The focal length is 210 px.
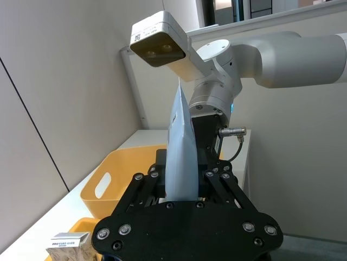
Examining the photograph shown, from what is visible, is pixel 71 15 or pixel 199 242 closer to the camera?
pixel 199 242

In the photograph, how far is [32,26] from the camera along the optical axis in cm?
51.8

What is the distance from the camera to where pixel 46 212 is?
1.810 feet

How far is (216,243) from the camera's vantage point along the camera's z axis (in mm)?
99

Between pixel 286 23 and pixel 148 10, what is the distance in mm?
686

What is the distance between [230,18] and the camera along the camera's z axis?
3.812m

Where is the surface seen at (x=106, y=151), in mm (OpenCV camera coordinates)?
(-239, 73, 770)

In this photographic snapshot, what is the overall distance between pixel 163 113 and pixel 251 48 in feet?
1.917

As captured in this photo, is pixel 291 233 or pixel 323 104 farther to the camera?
pixel 291 233

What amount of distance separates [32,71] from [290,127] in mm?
807

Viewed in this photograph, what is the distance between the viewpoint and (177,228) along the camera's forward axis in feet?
0.353

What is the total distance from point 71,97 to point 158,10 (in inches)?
31.11

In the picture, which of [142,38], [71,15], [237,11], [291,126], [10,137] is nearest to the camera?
[142,38]

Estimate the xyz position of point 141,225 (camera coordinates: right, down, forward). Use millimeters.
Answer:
(-17, 49, 111)

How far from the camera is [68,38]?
0.614m

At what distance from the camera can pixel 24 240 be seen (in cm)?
48.2

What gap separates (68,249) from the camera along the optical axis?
0.323 m

